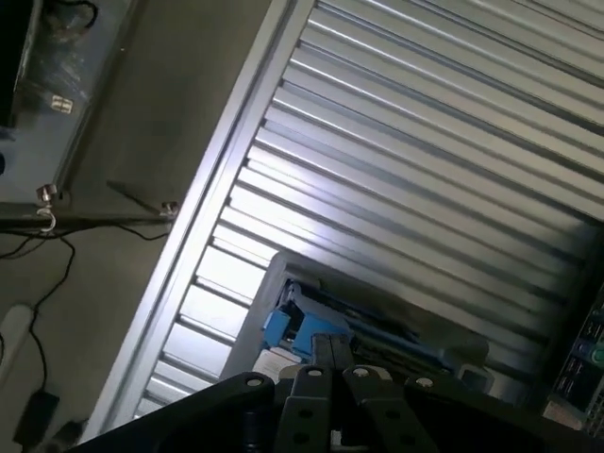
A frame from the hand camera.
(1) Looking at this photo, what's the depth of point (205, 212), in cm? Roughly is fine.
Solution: Approximately 35 centimetres
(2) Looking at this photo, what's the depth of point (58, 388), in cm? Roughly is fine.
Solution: Approximately 119 centimetres
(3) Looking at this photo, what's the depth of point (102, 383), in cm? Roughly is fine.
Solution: Approximately 119 centimetres
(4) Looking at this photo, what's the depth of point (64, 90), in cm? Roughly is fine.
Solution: Approximately 102 centimetres
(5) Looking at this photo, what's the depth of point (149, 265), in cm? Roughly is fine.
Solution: Approximately 118 centimetres
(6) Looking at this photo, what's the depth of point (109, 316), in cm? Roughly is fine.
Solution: Approximately 119 centimetres
